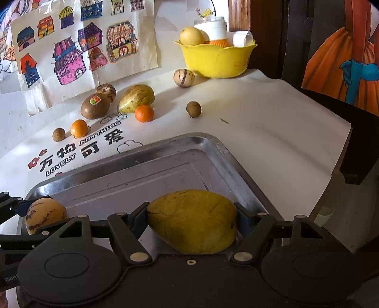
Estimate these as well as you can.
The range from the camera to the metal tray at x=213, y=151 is 9in.
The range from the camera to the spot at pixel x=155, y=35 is 15in.
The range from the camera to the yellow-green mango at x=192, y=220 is 4in.
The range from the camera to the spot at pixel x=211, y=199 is 4in.
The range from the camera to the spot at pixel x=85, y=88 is 14in.
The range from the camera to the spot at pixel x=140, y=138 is 11in.
